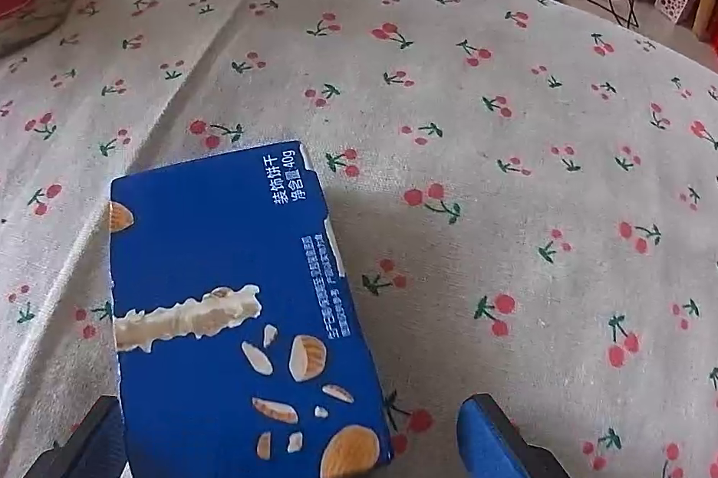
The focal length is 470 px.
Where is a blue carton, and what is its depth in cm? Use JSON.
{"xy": [248, 381], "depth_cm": 10.1}
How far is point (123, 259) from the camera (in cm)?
11.4
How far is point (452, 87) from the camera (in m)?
0.165
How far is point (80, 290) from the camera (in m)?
0.136
